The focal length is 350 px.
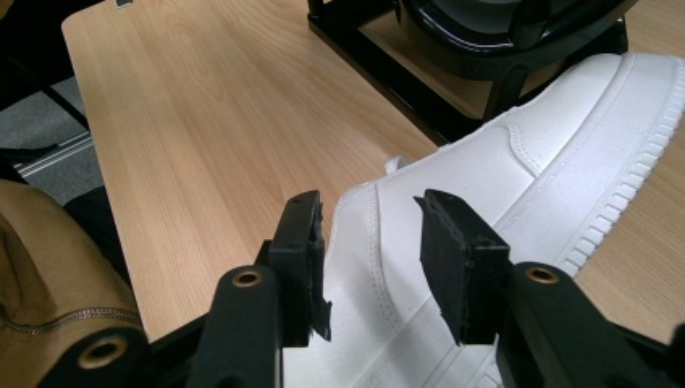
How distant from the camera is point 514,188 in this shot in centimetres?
14.0

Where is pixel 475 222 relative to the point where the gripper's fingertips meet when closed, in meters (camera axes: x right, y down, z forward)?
(0.022, -0.002, -0.033)

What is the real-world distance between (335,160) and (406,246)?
152 mm

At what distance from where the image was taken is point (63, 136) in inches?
53.93

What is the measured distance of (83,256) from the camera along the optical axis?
0.29 metres

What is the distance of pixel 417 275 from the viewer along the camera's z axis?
0.14 metres

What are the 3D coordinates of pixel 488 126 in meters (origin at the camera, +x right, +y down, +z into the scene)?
(0.075, -0.034, 0.177)

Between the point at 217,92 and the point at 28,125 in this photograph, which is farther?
the point at 28,125

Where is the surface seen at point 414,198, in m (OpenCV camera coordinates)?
(0.030, 0.001, 0.144)

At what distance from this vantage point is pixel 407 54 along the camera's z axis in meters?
0.34

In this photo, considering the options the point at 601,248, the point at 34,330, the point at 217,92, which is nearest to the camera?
the point at 601,248

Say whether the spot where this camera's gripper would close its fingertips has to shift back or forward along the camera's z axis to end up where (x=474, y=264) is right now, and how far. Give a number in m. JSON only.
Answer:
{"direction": "back", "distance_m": 0.042}

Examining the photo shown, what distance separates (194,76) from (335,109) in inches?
6.58

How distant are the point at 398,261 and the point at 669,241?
7.58 inches

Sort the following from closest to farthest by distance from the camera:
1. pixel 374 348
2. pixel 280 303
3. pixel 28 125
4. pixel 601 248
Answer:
pixel 280 303, pixel 374 348, pixel 601 248, pixel 28 125

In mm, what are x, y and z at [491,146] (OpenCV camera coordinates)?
(69, -22, 159)

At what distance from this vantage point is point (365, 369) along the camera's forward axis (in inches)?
4.90

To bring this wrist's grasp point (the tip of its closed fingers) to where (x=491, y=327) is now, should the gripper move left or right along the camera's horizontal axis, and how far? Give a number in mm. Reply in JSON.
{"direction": "right", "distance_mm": 23}

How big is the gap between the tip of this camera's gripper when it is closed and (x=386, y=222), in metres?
0.04

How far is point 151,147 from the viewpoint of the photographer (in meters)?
0.32

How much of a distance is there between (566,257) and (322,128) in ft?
0.72

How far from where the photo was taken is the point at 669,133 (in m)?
0.13

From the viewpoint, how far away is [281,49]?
1.228 feet

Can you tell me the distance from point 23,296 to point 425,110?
0.34 metres

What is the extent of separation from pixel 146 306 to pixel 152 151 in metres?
0.15

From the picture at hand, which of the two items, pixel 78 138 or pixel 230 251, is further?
pixel 78 138
